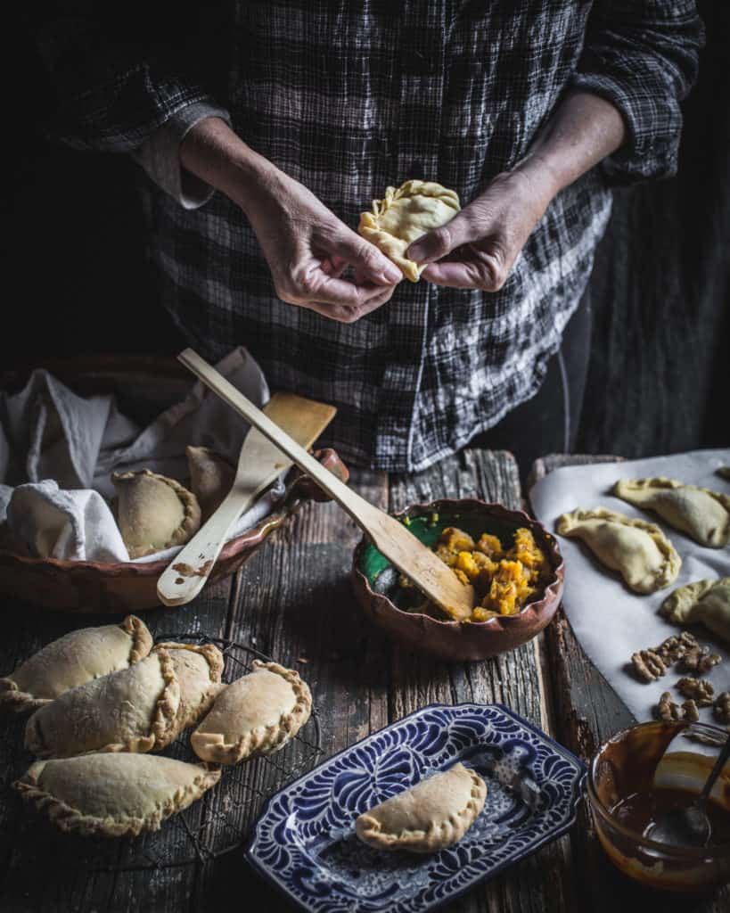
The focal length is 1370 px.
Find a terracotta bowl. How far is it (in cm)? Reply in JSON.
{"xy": [451, 632], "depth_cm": 96.8}
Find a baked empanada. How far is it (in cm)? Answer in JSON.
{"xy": [114, 791], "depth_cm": 85.4}
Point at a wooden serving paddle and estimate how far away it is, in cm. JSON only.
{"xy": [350, 502], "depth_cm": 103.5}
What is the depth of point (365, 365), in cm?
117.0
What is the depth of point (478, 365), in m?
1.20
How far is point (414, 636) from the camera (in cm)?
98.1
